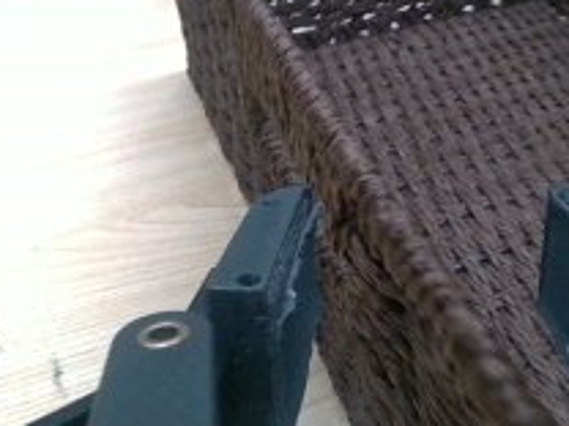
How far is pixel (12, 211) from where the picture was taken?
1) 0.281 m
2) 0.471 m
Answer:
1
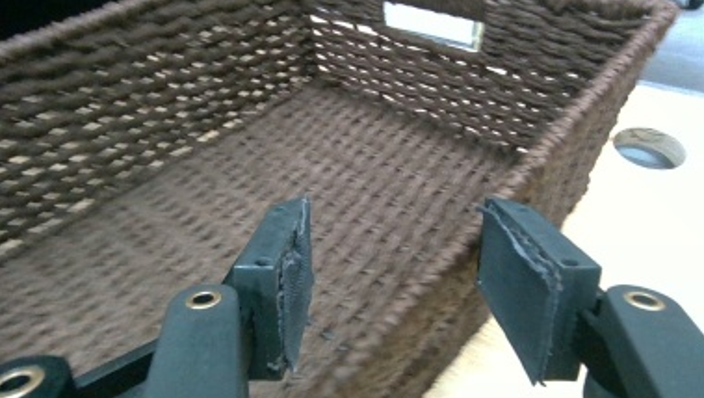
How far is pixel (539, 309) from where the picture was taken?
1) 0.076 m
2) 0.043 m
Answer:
1
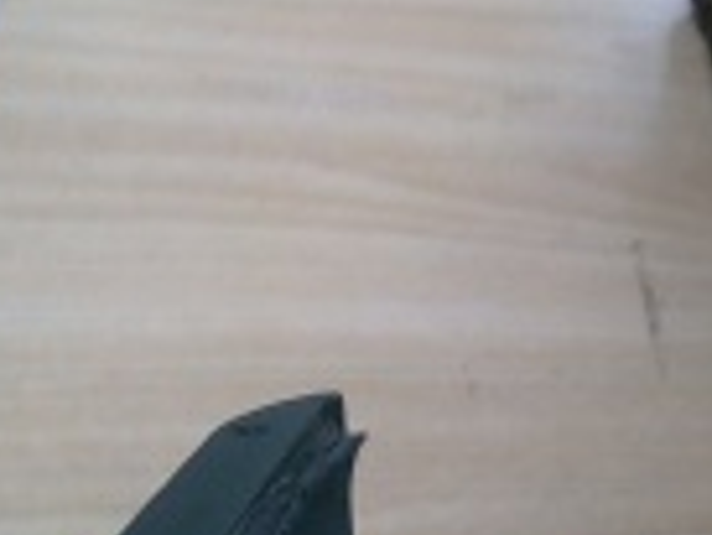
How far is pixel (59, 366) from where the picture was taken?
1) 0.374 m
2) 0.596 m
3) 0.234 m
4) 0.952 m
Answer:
3
